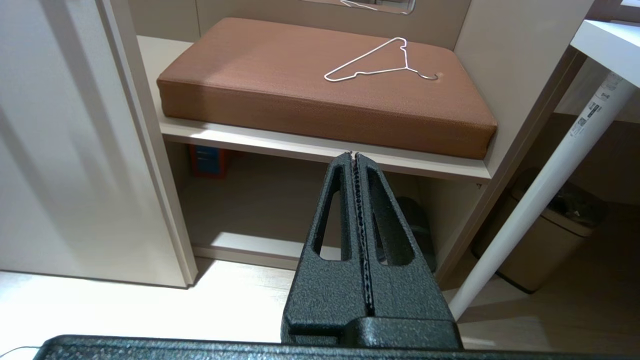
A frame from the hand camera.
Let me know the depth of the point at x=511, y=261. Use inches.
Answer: 36.1
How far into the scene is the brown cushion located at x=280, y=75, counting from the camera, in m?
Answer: 0.670
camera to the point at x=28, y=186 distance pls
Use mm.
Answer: 621
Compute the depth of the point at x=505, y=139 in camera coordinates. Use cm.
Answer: 60.0
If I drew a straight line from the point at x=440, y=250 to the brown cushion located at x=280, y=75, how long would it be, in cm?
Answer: 58.1
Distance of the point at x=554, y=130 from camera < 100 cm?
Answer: yes
